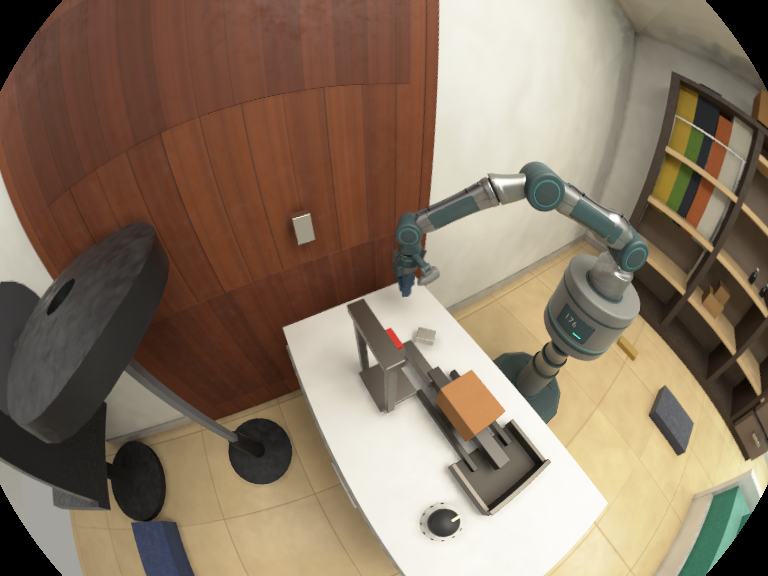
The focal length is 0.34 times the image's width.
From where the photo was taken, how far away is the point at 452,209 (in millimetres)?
614

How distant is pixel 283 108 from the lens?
57.0 centimetres

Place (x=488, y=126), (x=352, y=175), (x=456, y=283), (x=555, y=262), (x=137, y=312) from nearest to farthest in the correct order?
(x=137, y=312) < (x=352, y=175) < (x=488, y=126) < (x=456, y=283) < (x=555, y=262)

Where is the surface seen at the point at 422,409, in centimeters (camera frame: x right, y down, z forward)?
(10.8, 34.1, 67.1)

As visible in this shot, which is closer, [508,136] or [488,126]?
[488,126]

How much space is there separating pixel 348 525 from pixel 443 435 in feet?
3.023

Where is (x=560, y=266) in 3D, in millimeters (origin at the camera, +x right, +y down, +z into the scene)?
(1884, -230, 2331)

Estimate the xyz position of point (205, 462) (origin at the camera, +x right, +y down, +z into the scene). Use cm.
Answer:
(-108.9, 106.4, 106.7)

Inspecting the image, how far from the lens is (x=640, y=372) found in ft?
4.467

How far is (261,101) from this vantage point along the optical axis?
52.5 cm

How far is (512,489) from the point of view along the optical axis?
45.2 cm

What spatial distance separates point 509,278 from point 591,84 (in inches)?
72.22

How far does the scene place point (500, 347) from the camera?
5.536 ft

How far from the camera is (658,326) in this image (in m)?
1.580

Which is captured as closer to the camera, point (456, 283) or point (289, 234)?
point (289, 234)

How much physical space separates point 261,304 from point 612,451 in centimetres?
225.9

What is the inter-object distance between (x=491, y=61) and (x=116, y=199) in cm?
148.2

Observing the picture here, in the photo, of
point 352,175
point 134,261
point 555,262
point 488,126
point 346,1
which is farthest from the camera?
point 555,262

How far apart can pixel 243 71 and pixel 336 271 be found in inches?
31.89

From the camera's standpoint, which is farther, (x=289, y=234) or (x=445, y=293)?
(x=445, y=293)

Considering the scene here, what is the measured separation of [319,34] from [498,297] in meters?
2.092

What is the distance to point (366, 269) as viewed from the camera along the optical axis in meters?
1.134

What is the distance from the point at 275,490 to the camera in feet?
3.360
